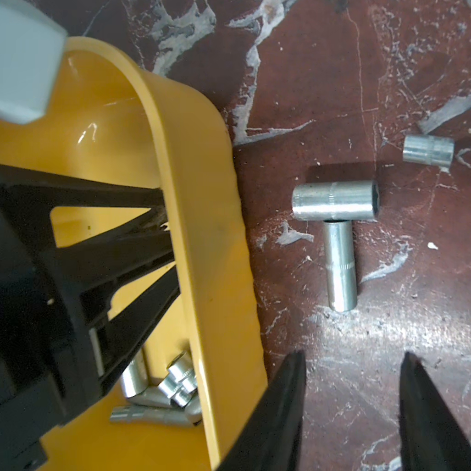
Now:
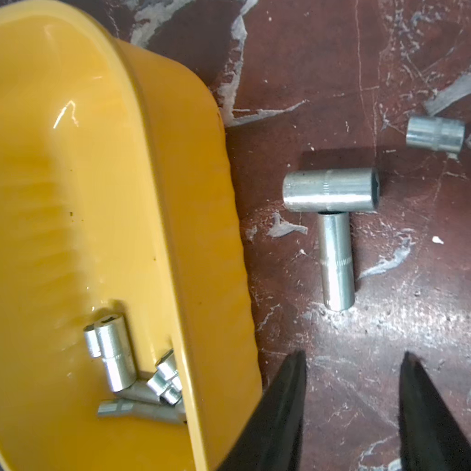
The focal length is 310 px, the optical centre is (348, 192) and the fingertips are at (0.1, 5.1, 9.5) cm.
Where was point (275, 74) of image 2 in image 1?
[285, 97]
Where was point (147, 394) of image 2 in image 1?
[159, 398]
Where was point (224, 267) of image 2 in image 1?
[233, 274]
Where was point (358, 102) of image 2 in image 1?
[359, 122]
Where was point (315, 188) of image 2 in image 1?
[321, 199]
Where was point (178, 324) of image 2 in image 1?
[195, 327]
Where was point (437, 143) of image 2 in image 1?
[430, 158]
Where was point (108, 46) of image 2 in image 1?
[133, 71]
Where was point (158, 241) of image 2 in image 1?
[178, 251]
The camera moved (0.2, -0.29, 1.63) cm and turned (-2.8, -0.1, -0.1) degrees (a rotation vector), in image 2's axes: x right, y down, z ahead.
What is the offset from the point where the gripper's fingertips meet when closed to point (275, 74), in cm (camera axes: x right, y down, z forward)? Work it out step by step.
Same point in image 1: (285, 97)
Lens distortion: small
With the camera's turn undone = (285, 97) rotated by (2.8, 0.1, 0.1) degrees = (285, 80)
Parallax in x = 285 - 275 = 10 px
Pixels from centre = 285 - 348 = -63 px
Depth = (focal length · move right - pixels from centre · move ahead) / parallax = (310 · 0.2 - (-63) · 1.63) / 10 = (62 - (-102.69)) / 10 = 164.69 / 10 = 16.5 cm
Right of the camera ≈ -3.9 cm
Down from the camera ≈ -5.8 cm
From the fingertips = (right, down, depth) - fingertips = (-3.9, -5.8, 16.5) - (0.1, 5.1, 9.5) = (-4.0, -10.9, 7.0) cm
Between the fingers? no
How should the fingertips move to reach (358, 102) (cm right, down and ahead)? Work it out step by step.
Same point in image 1: (359, 122)
Lens distortion: small
With the camera's turn undone = (359, 122) rotated by (2.8, 0.1, 0.1) degrees = (360, 106)
Parallax in y = 106 - 102 = 4 px, too small to triangulate
Depth by eye ≈ 15.6 cm
Right of the camera ≈ 0.5 cm
Down from the camera ≈ -4.2 cm
From the fingertips = (right, down, depth) - fingertips = (0.5, -4.2, 15.6) - (0.1, 5.1, 9.5) = (0.4, -9.3, 6.1) cm
Between the fingers? no
